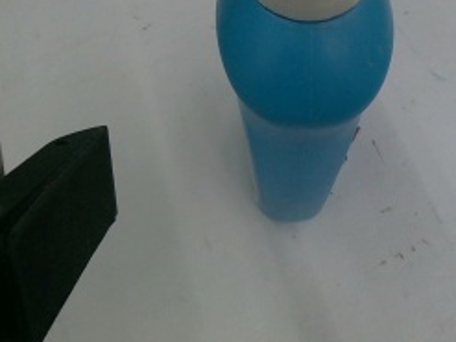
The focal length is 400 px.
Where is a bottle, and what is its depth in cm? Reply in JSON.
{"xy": [305, 34], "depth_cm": 9.9}
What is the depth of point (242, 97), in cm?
11.3
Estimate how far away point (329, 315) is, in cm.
22.8
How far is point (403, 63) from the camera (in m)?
0.29
